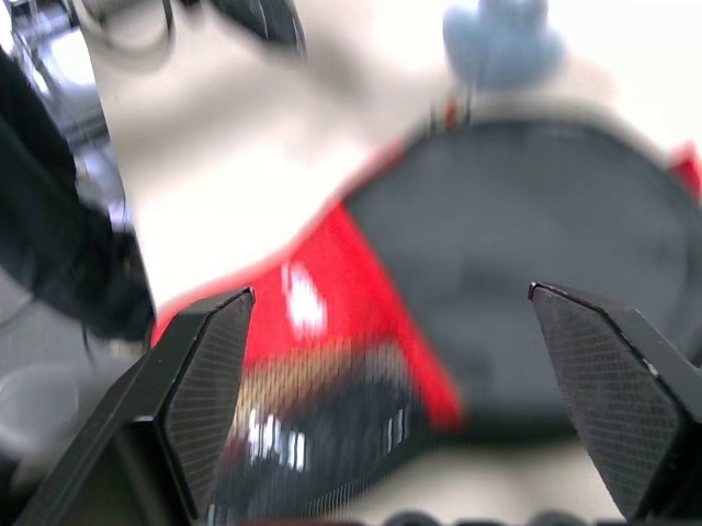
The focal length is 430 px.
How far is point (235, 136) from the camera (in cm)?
29.3
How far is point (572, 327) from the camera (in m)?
0.09
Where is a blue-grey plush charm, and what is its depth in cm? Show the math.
Position in the image: (484, 54)
Edges: (444, 44), (562, 44)
Span in pixels = 562 - 444 = 118 px
True span ~ 7.1 cm
Depth = focal length * true span / span in pixels = 430 * 7.1 / 118 = 25.9 cm
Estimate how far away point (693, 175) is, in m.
0.21
